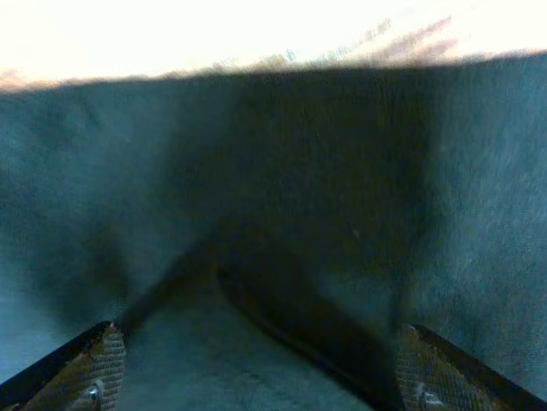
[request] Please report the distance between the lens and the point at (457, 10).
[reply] approximately 3.4in
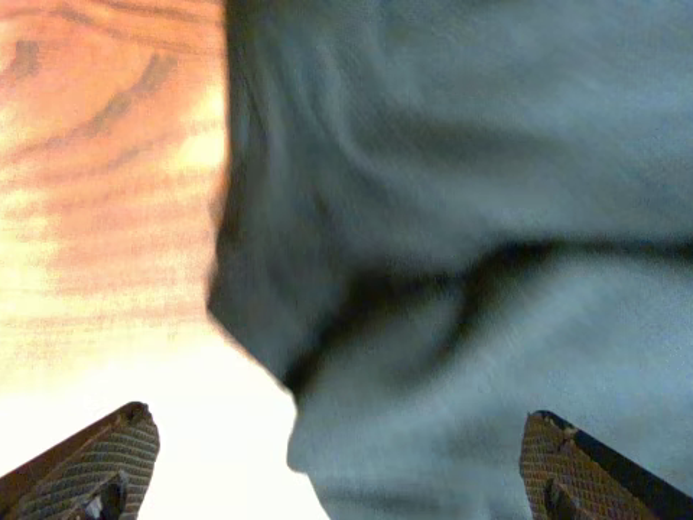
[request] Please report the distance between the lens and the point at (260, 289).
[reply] approximately 5.8in
